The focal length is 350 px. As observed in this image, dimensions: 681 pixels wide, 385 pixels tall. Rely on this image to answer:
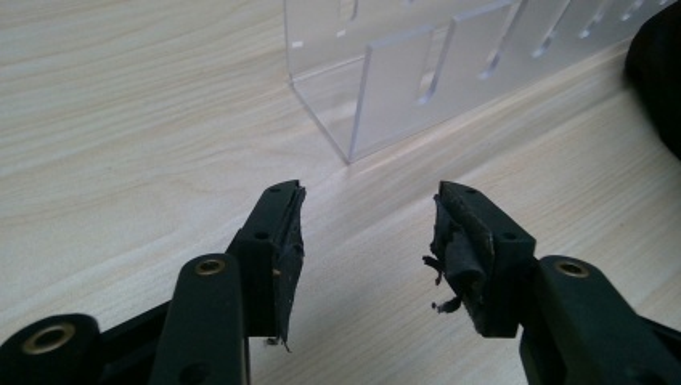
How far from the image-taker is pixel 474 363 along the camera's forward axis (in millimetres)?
134

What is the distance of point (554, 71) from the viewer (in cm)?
22.2

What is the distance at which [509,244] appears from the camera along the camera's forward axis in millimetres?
73

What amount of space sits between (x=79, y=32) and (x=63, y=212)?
129mm

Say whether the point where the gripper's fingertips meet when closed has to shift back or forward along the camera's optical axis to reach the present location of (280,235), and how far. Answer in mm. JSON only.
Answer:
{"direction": "back", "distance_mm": 33}

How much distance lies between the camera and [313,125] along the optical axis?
0.620 ft

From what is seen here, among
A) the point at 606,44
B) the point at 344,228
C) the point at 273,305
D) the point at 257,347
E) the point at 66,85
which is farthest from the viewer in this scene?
the point at 606,44

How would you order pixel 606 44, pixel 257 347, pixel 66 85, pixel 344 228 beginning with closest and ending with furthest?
pixel 257 347 < pixel 344 228 < pixel 66 85 < pixel 606 44

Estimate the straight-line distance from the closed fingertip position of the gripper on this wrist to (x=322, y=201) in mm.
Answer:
55

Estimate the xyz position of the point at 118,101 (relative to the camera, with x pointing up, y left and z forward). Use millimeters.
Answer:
(49, 121, 187)

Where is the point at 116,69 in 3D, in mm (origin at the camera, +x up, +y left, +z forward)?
(71, 129, 199)

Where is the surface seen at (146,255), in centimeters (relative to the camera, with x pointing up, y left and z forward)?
(-2.7, 8.1, 14.6)

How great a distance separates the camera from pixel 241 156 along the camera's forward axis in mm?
175

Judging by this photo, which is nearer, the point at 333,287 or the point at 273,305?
the point at 273,305

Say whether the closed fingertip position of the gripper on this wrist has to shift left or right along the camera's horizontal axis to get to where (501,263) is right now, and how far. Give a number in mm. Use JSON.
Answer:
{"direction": "right", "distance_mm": 25}

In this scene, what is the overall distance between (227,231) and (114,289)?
4.8 centimetres

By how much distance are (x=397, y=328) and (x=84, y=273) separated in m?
0.128

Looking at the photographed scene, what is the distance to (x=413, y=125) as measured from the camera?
0.180 metres

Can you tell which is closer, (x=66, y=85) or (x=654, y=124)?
(x=66, y=85)

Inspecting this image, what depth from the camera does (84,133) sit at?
6.88 inches

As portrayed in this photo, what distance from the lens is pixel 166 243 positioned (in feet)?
0.489

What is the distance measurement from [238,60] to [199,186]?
0.091 m

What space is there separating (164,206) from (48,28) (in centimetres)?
15.6

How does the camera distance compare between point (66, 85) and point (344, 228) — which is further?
point (66, 85)

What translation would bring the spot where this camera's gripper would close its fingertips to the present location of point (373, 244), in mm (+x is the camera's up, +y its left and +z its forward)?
(-16, -5, 42)

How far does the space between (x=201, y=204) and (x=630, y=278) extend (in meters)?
0.198

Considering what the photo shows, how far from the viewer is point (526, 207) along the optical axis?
17.2 centimetres
